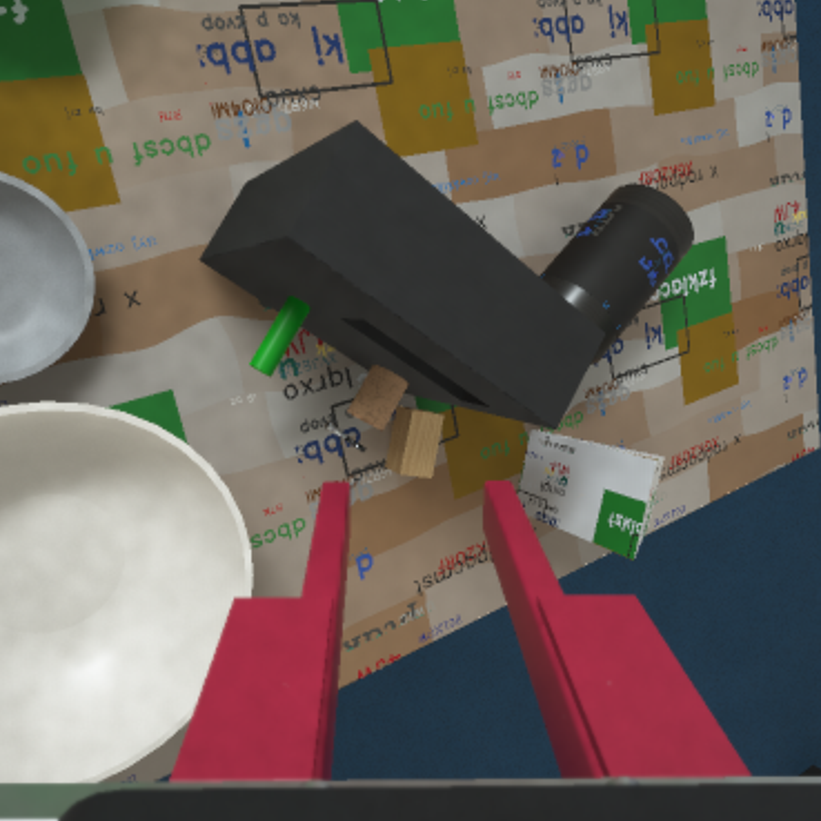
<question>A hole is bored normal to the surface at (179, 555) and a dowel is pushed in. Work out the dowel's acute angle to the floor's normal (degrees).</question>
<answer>44 deg.</answer>
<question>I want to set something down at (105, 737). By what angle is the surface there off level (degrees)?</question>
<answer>65 deg.</answer>
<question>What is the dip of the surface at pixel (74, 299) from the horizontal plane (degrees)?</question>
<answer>55 deg.</answer>
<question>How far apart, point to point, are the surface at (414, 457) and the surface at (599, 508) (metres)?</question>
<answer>0.10 meters.</answer>
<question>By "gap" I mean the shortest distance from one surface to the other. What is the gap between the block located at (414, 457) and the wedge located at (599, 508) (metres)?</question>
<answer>0.07 meters.</answer>
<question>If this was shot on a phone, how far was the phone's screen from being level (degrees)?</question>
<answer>30 deg.</answer>
